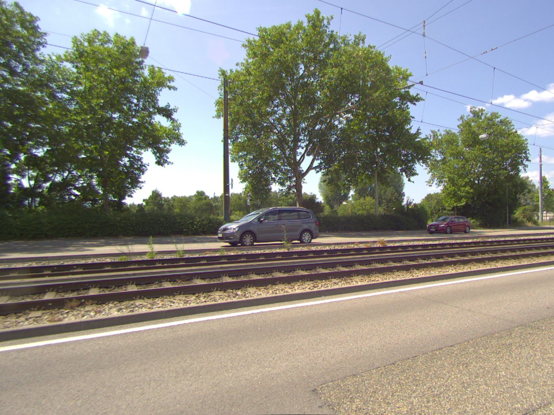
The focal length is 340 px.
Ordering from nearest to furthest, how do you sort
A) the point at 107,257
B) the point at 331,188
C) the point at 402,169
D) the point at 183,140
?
1. the point at 107,257
2. the point at 183,140
3. the point at 331,188
4. the point at 402,169

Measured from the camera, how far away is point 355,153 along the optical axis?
32.7m

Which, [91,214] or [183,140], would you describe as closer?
[91,214]

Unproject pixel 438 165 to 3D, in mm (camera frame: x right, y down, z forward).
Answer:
(20078, -5027, 41230)

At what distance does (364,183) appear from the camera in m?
39.2

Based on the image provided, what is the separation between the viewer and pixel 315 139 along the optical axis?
88.4ft

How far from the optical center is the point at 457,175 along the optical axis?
40.8m

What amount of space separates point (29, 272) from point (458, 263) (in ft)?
35.2

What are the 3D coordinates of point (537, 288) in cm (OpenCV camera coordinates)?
(506, 151, 628)

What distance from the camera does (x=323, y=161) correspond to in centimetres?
3236

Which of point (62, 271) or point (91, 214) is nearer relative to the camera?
point (62, 271)

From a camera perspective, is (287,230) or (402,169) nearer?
(287,230)

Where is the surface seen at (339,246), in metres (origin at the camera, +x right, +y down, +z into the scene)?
(2.50, 1.50, 13.52)

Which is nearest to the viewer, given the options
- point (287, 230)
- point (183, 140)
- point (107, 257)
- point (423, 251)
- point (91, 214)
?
point (107, 257)

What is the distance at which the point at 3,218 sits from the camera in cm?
1961

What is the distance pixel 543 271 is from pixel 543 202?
204 feet

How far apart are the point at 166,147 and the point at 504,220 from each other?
44580 millimetres

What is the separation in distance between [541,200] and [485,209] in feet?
75.4

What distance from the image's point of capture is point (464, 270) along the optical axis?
787 cm

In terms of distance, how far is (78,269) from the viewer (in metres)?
8.32

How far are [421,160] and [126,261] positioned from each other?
91.2 feet

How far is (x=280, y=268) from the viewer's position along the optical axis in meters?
8.90

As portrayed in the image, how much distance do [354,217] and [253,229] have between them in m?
18.6
